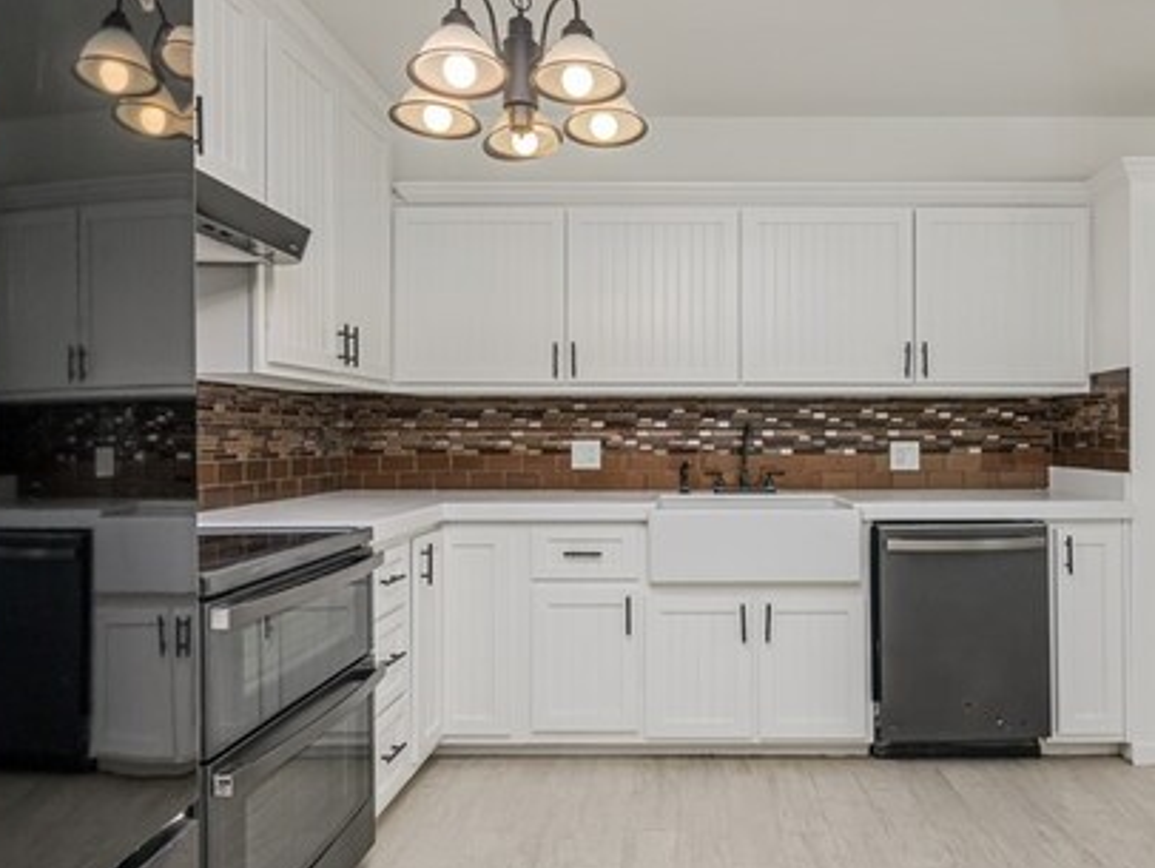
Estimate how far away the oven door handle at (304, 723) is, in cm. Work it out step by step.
Opposite edges: (208, 792), (381, 675)
True size ~ 44.1 cm
Apparent size = sqrt((381 - 208)**2 + (792 - 675)**2) = 209 px
Focal length ~ 850 px
Distance from the camera = focal length * true size / apparent size = 850 * 44.1 / 209 = 179.4 cm
